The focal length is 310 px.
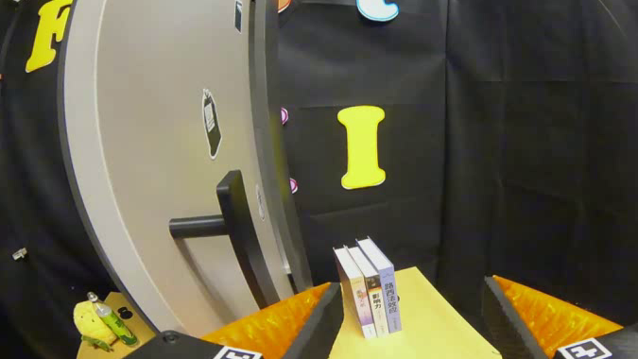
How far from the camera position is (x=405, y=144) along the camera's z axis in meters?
1.05

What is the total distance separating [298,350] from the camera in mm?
96

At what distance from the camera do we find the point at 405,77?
38.39 inches

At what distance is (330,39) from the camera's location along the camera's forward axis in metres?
0.89

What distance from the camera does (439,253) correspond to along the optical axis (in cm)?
123.8

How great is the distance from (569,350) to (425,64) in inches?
43.20

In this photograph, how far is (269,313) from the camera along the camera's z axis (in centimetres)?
12.4

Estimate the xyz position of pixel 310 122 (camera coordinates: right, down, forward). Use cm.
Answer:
(-3.1, -20.4, 96.6)

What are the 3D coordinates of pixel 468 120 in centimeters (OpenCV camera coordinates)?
(50.9, -23.4, 96.1)

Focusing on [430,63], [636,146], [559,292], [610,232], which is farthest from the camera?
[430,63]

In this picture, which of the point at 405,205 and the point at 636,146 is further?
the point at 405,205

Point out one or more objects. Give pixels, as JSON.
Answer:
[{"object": "small green bottle", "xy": [112, 320]}, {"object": "dark bar handle", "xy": [226, 227]}, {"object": "shoe cabinet door", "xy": [169, 113]}]

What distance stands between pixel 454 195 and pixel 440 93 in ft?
1.47

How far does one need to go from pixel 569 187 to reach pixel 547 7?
0.59 metres

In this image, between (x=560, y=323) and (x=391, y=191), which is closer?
(x=560, y=323)

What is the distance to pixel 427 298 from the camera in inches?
29.80

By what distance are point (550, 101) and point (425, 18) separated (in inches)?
22.52

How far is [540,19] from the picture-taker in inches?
22.73
